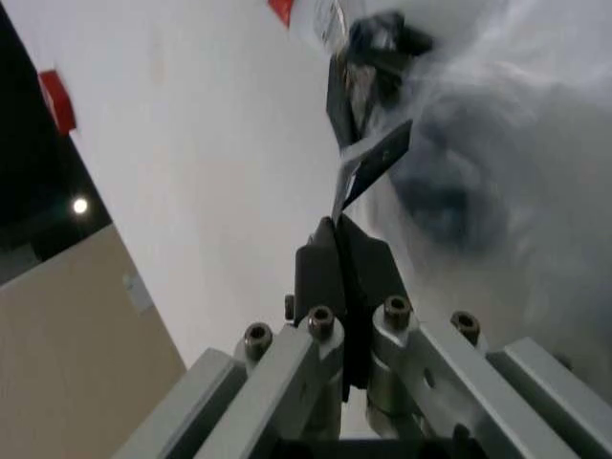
(1) Where along the depth axis is the point at (512, 53), counting from the camera? (Unit: centimetres)
Solution: 11.6 cm from the camera.
(2) Checking: how far is the point at (244, 121) from my camera right now? (Unit: centimetres)
Solution: About 30.6 cm from the camera.
(3) What's the z-distance of the point at (396, 189) from the camera? (Unit: centimetres)
Solution: Approximately 17.3 cm.
(4) The point at (288, 37) vs the point at (66, 430), which is nearer the lens?
Solution: I'd say the point at (288, 37).
(5) What's the range from the camera to the point at (408, 72)? (Unit: centimetres)
Solution: About 15.3 cm from the camera.
